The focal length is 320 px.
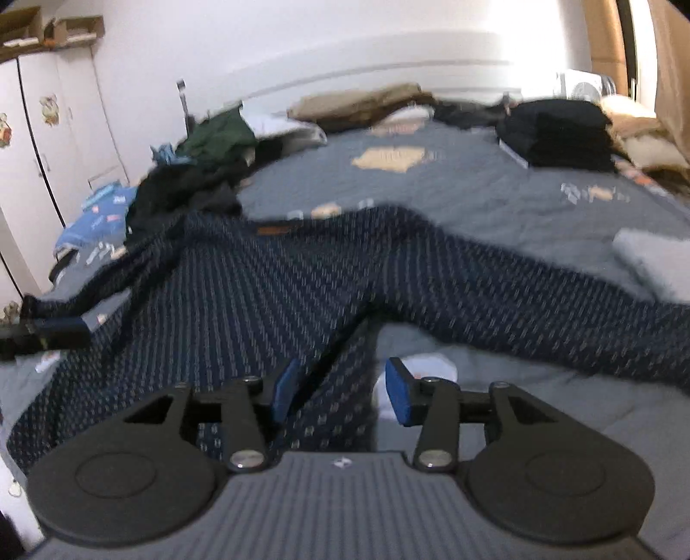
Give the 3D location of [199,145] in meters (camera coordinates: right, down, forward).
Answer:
(-0.496, -0.502, 0.961)

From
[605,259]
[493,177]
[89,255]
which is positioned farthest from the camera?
[89,255]

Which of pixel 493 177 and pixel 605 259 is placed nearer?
pixel 605 259

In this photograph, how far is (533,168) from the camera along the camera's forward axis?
1.938 ft

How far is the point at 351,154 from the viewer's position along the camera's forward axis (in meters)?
0.93

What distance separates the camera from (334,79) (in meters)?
1.45

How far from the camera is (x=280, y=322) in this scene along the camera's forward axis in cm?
31.5

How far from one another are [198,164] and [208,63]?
1.38m

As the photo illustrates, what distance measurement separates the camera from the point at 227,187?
67.5 cm

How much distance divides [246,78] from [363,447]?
1966mm

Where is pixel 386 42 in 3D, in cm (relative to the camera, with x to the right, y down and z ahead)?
(23.6, -128.0, 129.5)

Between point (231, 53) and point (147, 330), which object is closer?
point (147, 330)

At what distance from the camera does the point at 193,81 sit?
159.6 centimetres

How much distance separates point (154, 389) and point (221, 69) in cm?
199.9

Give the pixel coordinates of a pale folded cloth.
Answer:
(651, 259)

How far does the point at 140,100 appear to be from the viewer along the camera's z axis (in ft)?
5.52

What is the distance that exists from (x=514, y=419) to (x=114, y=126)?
9.327 feet

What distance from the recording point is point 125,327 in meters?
0.35
